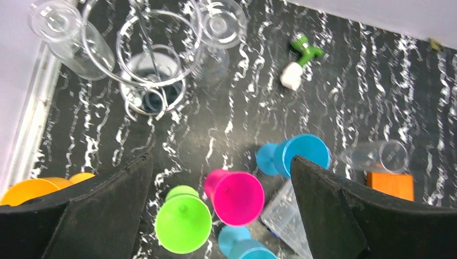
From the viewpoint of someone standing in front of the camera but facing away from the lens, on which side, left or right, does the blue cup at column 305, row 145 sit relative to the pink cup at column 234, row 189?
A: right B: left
A
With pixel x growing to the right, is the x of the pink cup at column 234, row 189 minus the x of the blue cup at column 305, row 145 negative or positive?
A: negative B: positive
A
